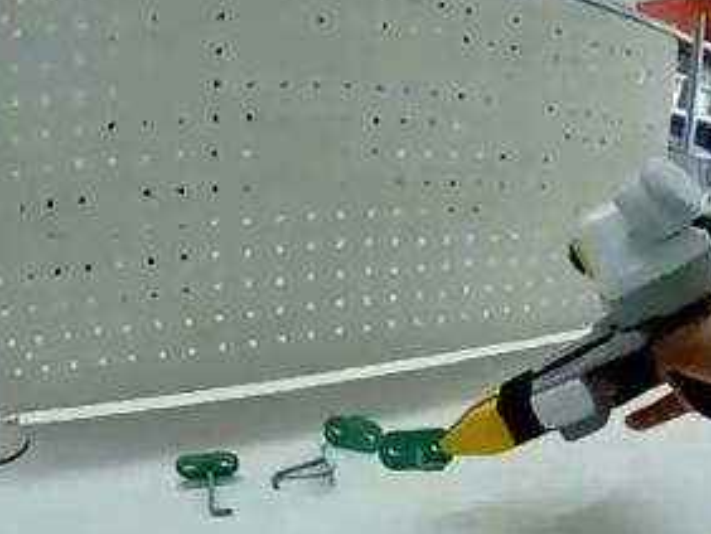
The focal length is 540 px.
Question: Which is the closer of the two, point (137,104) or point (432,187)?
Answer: point (137,104)

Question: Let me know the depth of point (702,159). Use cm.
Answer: 341.9

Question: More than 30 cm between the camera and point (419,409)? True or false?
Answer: true

